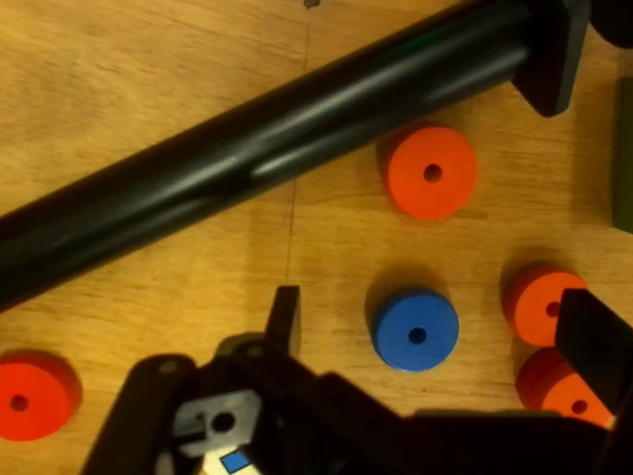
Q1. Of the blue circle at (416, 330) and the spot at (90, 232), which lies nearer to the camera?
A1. spot at (90, 232)

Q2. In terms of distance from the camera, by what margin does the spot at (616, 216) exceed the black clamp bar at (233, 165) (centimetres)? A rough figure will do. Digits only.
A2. 6

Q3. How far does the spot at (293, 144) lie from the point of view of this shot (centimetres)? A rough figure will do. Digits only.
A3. 14

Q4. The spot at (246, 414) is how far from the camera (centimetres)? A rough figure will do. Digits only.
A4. 12

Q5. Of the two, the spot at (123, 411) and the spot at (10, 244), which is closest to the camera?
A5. spot at (123, 411)

